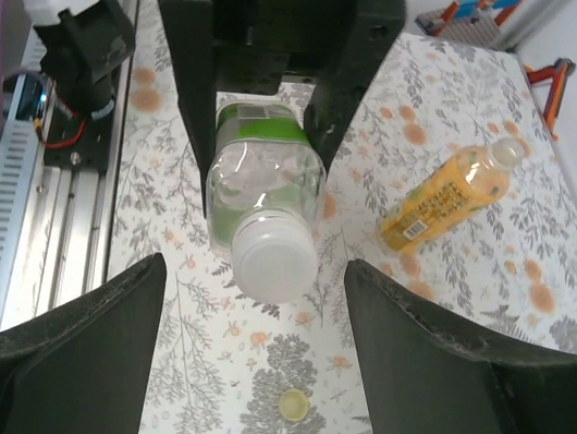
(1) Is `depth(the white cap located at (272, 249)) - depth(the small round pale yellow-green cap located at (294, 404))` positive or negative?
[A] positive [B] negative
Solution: [B]
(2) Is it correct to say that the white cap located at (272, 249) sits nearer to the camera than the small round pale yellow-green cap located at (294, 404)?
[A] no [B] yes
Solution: [B]
